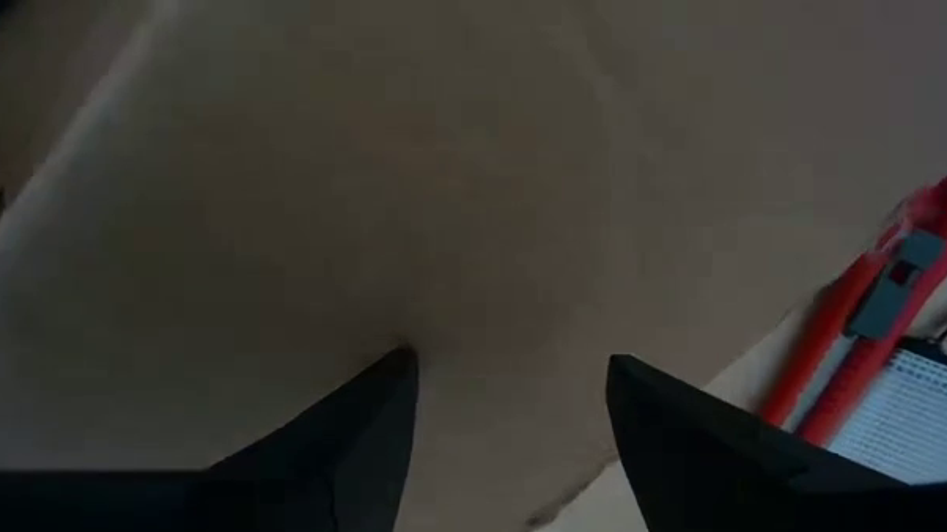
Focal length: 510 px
The along-axis distance from the fingertips to the red-handled box cutter @ (x=869, y=315) works out to 7.9 cm.
Compared with the jaws, the red-handled box cutter @ (x=869, y=315) is off to the right.
